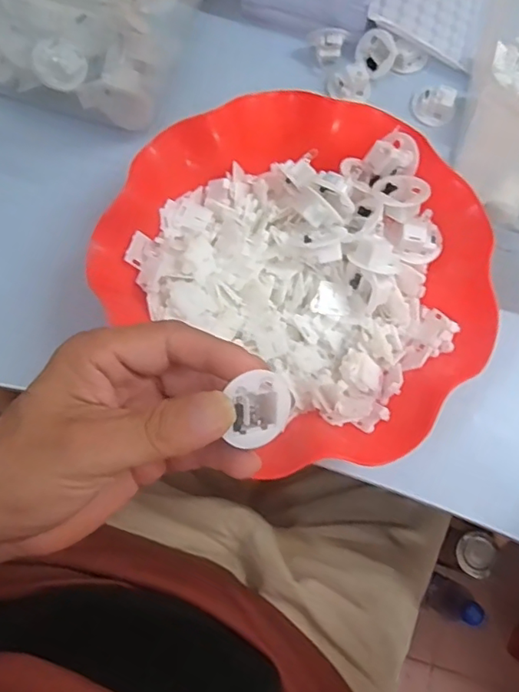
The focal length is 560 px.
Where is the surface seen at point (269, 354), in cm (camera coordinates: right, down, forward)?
(0.6, 0.5, 33.6)

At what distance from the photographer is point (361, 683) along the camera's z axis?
16.39 inches

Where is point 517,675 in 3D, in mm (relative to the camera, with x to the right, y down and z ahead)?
(427, 547, 923)

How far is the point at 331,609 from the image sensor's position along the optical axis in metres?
0.417

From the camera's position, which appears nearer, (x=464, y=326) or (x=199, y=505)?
(x=464, y=326)

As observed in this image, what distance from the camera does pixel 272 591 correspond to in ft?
1.371

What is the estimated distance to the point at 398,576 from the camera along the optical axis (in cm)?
44.7

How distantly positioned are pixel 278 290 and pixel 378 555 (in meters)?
0.251

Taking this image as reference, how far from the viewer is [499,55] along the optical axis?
0.405 metres

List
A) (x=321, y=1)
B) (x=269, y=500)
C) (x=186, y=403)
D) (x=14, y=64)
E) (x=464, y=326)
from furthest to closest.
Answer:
(x=269, y=500)
(x=321, y=1)
(x=14, y=64)
(x=464, y=326)
(x=186, y=403)

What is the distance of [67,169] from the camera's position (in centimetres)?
53.2

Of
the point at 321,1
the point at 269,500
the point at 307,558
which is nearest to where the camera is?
the point at 321,1

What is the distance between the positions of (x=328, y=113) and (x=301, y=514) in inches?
12.71

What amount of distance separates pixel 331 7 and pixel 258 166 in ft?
0.497

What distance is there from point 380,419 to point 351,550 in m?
0.194

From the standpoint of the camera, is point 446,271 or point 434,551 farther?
point 434,551

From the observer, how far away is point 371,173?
1.137 ft

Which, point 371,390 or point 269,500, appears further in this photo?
point 269,500

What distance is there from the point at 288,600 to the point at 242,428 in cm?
24.5

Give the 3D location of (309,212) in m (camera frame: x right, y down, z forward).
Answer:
(0.029, -0.078, 0.324)

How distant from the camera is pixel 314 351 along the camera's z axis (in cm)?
34.1

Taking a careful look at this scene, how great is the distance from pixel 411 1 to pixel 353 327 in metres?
0.262

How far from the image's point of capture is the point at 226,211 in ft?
1.125
